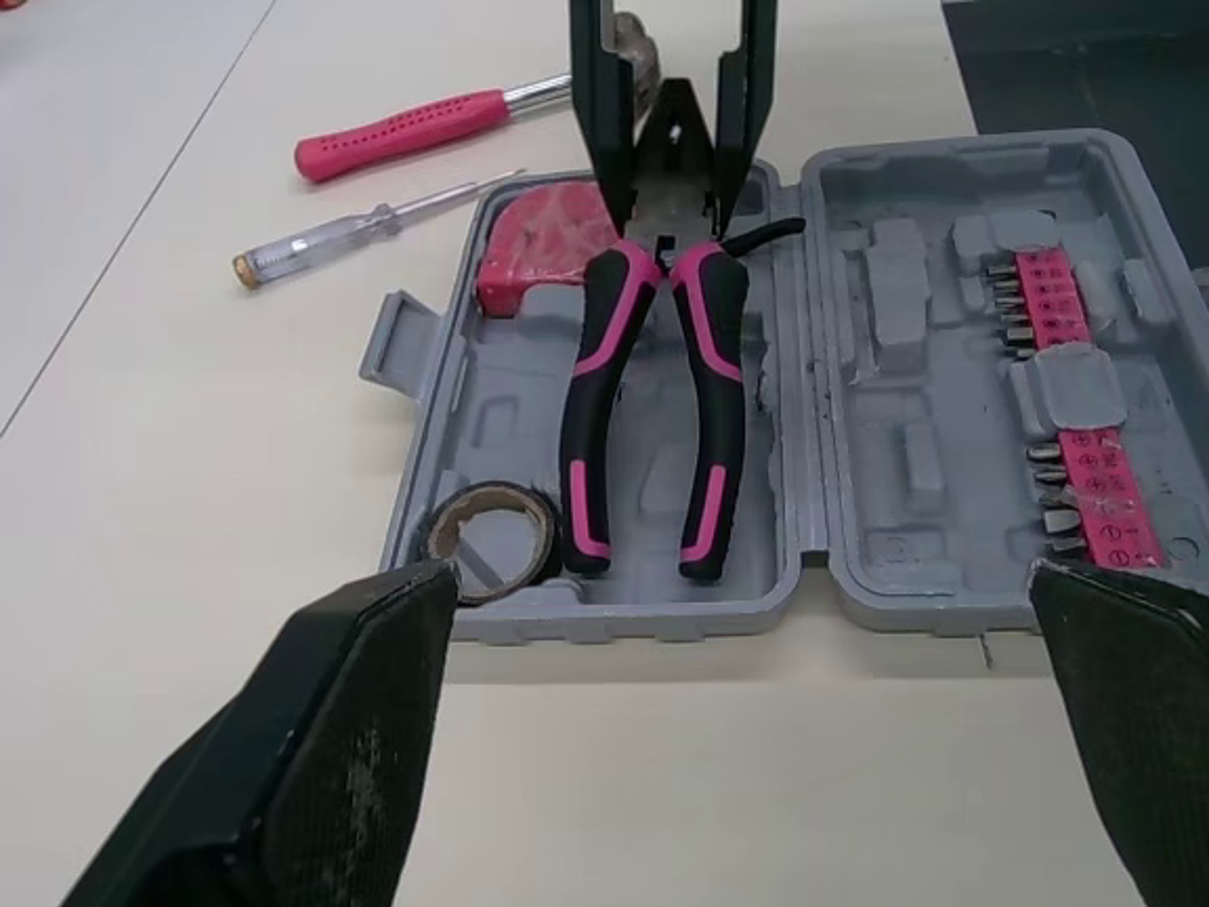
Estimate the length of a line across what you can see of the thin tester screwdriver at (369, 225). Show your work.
Physical span: about 13.1 cm
Endpoints: (238, 274), (522, 169)
Span in the image = sqrt((522 - 238)^2 + (274 - 169)^2) = 303 px
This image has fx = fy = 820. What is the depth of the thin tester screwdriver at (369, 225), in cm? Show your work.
Depth = focal length * physical span / span in the image = 820 * 13.1 / 303 = 35.5 cm
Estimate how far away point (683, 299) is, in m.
0.24
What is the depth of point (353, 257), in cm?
35.5
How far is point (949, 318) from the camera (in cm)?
27.7
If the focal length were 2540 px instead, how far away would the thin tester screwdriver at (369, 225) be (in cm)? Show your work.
Depth = focal length * physical span / span in the image = 2540 * 13.1 / 303 = 109.8 cm
